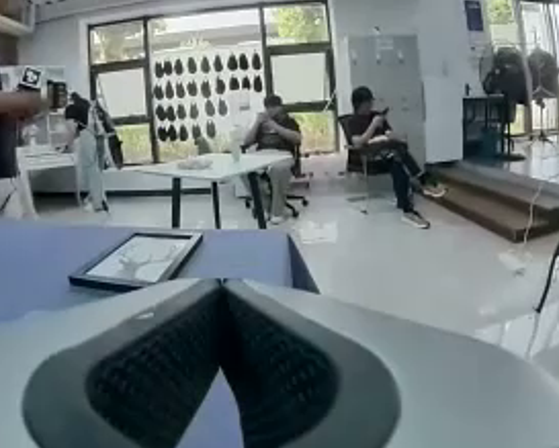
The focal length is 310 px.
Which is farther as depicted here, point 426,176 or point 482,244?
point 426,176

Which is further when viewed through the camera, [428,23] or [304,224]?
[428,23]

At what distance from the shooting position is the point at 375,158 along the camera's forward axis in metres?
2.835

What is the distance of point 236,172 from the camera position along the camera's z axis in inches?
58.87

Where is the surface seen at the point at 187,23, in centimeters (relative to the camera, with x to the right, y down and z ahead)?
(-124.8, -276.0, 355.0)

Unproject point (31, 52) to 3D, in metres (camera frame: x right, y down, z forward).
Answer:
(-3.728, -2.374, 3.216)

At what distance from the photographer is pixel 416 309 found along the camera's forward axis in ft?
5.598

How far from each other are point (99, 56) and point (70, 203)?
224.1cm

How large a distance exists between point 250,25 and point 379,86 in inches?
77.06

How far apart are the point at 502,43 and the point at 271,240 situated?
5496 mm

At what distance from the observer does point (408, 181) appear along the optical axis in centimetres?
268.9

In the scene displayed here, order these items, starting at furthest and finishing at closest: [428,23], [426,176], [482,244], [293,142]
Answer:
[428,23] > [293,142] > [426,176] > [482,244]

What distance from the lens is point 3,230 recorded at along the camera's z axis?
1.896 ft

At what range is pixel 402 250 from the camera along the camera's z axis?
2335 mm

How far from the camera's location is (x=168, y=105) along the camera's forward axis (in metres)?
3.957

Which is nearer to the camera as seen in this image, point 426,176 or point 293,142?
point 426,176

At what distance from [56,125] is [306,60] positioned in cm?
364.9

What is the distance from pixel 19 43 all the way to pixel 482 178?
652.0 cm

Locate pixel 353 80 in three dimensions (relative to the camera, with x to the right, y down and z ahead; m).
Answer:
(0.906, -1.604, 3.325)

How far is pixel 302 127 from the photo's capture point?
4.269 meters

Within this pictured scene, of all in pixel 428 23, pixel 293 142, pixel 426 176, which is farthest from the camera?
pixel 428 23

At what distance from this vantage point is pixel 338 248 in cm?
244.4

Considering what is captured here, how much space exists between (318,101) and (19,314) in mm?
4324
